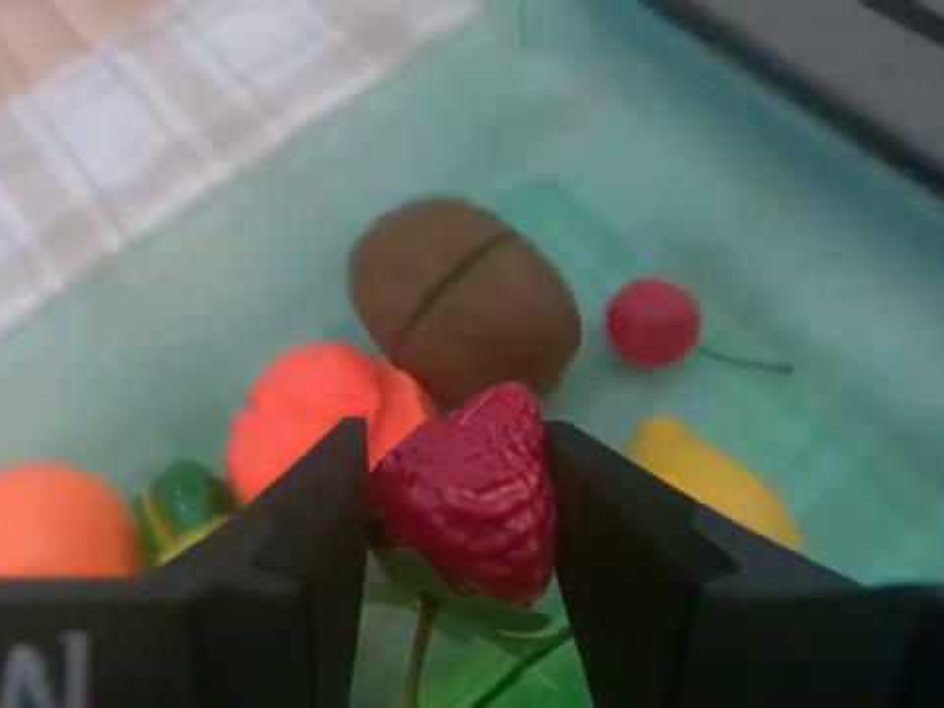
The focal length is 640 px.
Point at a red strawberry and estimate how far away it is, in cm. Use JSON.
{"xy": [459, 490], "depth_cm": 9.5}
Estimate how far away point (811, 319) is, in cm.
19.2
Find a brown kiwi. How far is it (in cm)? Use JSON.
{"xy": [465, 297], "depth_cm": 15.4}
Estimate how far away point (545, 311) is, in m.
0.157
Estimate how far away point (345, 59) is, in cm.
25.6
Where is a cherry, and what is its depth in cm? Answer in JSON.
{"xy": [651, 321], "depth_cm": 17.5}
